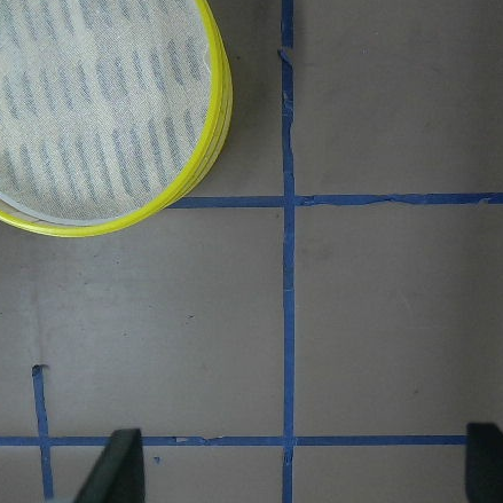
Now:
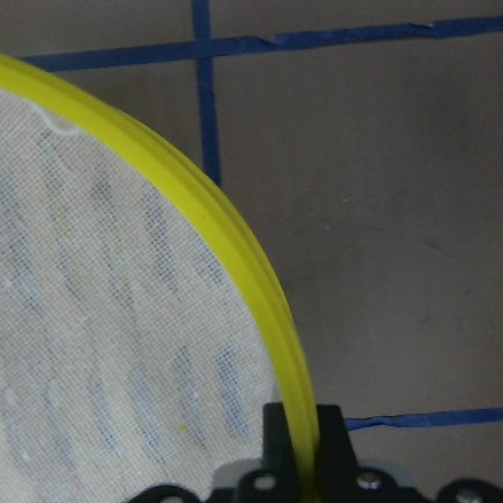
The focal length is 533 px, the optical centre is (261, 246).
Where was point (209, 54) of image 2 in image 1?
out of view
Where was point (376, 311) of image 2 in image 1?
[393, 115]
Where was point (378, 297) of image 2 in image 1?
[396, 105]
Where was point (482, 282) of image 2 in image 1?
[468, 99]
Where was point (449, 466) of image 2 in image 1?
[437, 236]
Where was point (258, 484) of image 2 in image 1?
on the gripper
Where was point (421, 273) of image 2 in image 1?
[426, 89]
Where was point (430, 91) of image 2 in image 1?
out of view
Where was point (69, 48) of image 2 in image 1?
out of view
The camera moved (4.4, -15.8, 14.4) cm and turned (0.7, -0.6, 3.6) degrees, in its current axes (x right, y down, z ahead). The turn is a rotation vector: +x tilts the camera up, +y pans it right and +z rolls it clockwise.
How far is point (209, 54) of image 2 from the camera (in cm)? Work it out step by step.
Same point in image 1: out of view, so can't triangulate
Depth by eye: about 30.4 cm
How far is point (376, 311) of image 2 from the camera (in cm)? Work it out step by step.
Same point in image 1: (393, 115)
Lens distortion: small
Corrected for the turn = (393, 115) rotated by (-0.7, 0.6, -3.6) degrees = (390, 113)
Disparity in y = 113 - 311 = -198 px
Pixels from centre = 113 - 246 = -133 px
Depth = (focal length * move down - pixels from centre * move ahead) / disparity = (533 * (-15.8) - (-133) * 14.4) / (-198) = (-8421.4 - (-1915.2)) / (-198) = -6506.2 / (-198) = 32.9 cm
